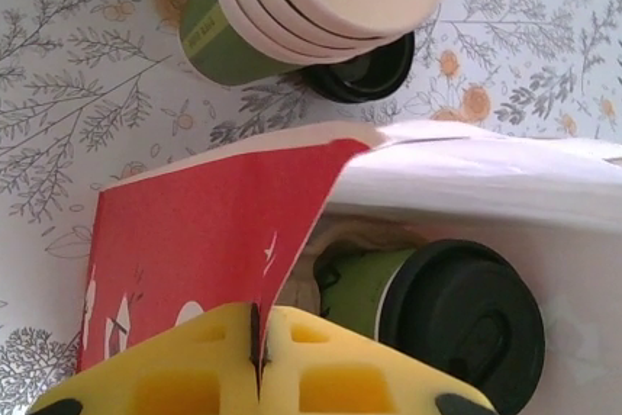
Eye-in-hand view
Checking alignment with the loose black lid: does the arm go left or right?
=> Hmm, right.
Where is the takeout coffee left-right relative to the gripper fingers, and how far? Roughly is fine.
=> It's 7 cm right.
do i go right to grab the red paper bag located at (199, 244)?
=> no
